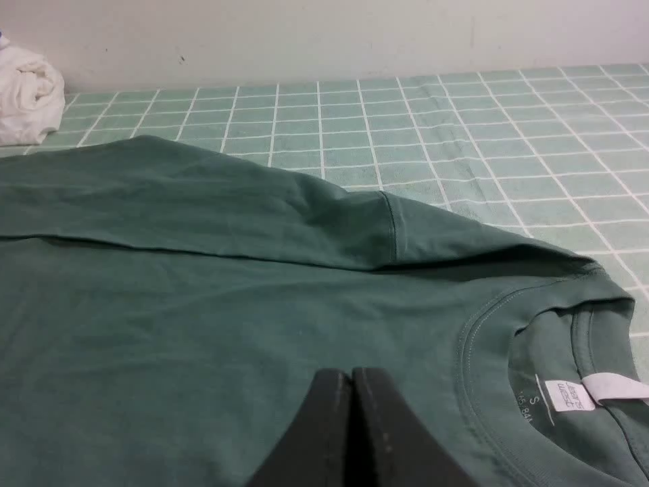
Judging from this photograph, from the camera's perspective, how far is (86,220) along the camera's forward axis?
484mm

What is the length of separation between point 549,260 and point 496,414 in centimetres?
13.7

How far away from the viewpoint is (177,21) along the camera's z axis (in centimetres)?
72.3

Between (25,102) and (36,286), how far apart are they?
344 mm

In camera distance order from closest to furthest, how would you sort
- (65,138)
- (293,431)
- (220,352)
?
(293,431), (220,352), (65,138)

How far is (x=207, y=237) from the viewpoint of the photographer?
462 millimetres

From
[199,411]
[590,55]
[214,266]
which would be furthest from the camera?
[590,55]

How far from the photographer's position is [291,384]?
13.09 inches

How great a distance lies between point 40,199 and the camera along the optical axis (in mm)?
512

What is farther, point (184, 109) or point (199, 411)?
point (184, 109)

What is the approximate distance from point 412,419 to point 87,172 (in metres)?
0.523

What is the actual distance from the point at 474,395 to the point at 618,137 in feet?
1.215

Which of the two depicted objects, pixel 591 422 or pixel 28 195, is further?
pixel 28 195

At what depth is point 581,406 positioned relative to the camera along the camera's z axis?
0.299 metres

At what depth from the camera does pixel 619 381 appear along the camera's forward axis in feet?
1.025

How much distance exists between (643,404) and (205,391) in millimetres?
224

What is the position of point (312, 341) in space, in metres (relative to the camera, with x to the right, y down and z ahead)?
(-0.007, 0.058, 0.361)

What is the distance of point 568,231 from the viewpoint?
0.444 m

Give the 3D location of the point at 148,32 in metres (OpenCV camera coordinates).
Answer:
(-0.207, -0.248, 0.731)

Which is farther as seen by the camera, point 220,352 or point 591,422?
point 220,352

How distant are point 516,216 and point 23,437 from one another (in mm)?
355

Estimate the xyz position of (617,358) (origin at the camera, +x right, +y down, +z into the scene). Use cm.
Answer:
(16.0, 6.3, 33.3)

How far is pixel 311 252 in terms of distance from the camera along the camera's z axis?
43.7 centimetres
